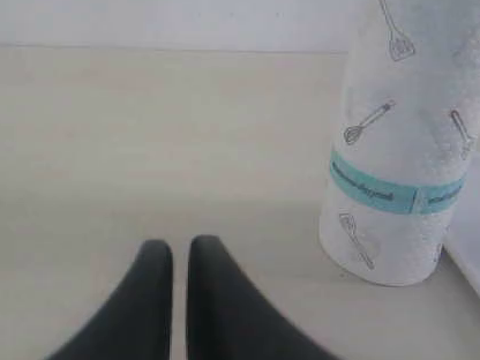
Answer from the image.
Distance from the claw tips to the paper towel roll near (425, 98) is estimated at 223 millimetres.
